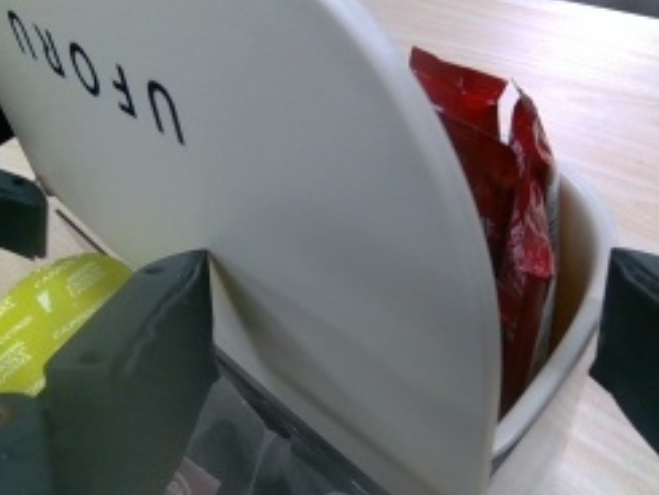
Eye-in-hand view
<question>Could you estimate how far the spot at pixel column 291, row 482 is from the camera? Give it in centimetres. Round it. Tell me briefly.</question>
<answer>About 13 cm from the camera.</answer>
<question>How much distance separates the camera from the spot at pixel column 372, row 68? Give it in centimetres. Round it. Answer in a sentence.</question>
<answer>It's 5 cm away.</answer>
<question>Pick the nearer of the spot at pixel column 469, row 119 and the spot at pixel column 636, row 36. Answer in a sentence.</question>
<answer>The spot at pixel column 469, row 119 is closest.</answer>
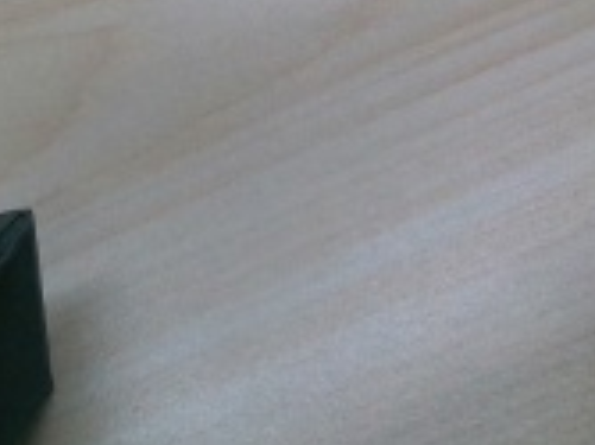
<question>Could you estimate how far the spot at pixel column 97, row 343 is from the camera? Give it in centimetres. Round it. Tell me briefly.</question>
<answer>About 11 cm from the camera.</answer>
<question>How much distance separates the camera from the spot at pixel column 30, row 129? Give it in centimetres. Round it. Answer in a sentence.</question>
<answer>It's 13 cm away.</answer>
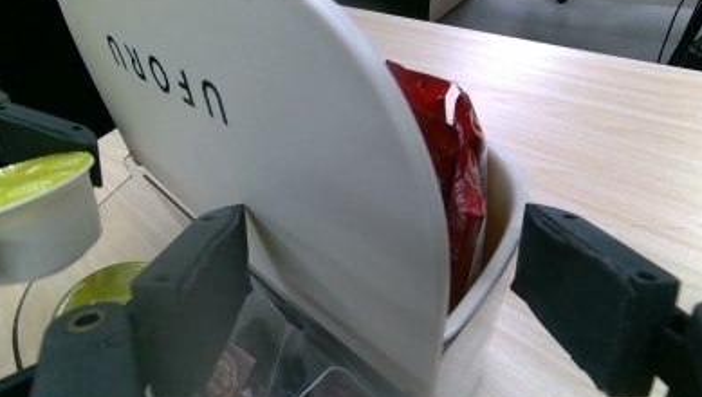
<question>Could you estimate how far the spot at pixel column 298, row 91 is from the camera? Give it in centimetres. Round it. Tell me briefly.</question>
<answer>About 6 cm from the camera.</answer>
<question>How much distance separates the camera from the spot at pixel column 594, row 356? Give it in centimetres. Round it. Answer in a sentence.</question>
<answer>It's 7 cm away.</answer>
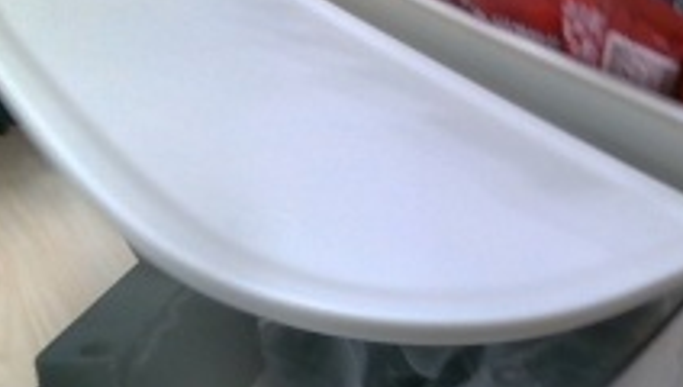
<question>Could you estimate how far the spot at pixel column 24, row 333 is from the camera? Give it in centimetres. Round it. Tell me briefly.</question>
<answer>About 31 cm from the camera.</answer>
<question>How much distance separates the camera from the spot at pixel column 449, row 66? Give it in centimetres. Round it. Answer in a sentence.</question>
<answer>It's 16 cm away.</answer>
